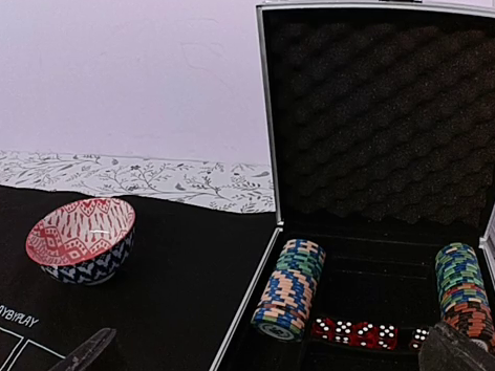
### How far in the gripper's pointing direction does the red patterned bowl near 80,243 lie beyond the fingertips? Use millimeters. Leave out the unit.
221

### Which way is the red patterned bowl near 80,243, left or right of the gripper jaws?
left

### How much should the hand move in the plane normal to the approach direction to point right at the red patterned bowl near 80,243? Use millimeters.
208 left, 137 down

